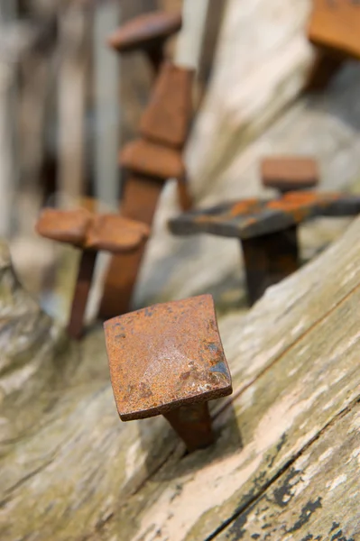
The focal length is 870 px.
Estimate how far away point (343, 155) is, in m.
0.27
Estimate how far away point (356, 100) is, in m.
0.28
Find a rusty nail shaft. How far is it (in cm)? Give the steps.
Location: (81, 293)
Endpoints: (73, 337), (89, 250)
Apparent span = √((89 − 73)² + (337 − 250)²) = 88 px
Physical span ≈ 2.2 cm
Depth = focal length × physical span ÷ apparent span = 870 × 2.2 ÷ 88 = 21.8 cm
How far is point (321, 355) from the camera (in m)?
0.17
